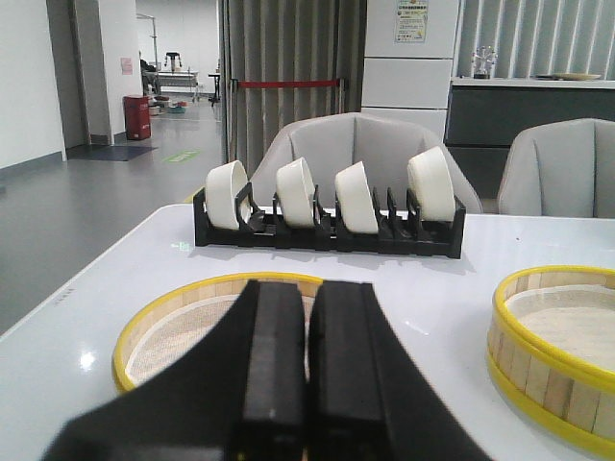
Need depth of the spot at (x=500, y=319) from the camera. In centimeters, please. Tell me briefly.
From the viewpoint of this photo, the spot at (x=500, y=319) is 42.0 cm away.
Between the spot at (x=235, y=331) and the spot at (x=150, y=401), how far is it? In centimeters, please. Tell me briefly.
From the spot at (x=150, y=401) to the spot at (x=235, y=331) it is 2.4 cm.
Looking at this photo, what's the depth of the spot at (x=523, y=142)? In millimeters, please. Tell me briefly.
The range from the camera to the spot at (x=523, y=142) is 1063 mm.
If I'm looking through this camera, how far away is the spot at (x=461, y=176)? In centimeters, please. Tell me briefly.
In this image, the depth of the spot at (x=461, y=176) is roughly 96.6 cm.
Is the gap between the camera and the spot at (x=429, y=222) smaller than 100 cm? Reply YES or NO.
YES
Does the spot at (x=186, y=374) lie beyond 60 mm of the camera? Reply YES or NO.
YES
